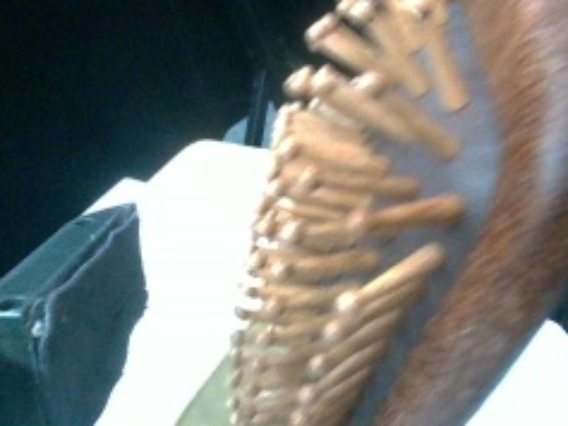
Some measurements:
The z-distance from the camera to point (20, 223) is 1133 millimeters.
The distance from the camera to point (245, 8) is 1284 millimeters.
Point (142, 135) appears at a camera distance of 1287 millimeters.
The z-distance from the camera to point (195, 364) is 331 millimeters.
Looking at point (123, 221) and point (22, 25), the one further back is point (22, 25).
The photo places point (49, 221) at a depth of 1175 millimeters.
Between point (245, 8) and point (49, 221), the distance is 689 millimeters.
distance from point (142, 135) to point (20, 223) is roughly 345 millimeters
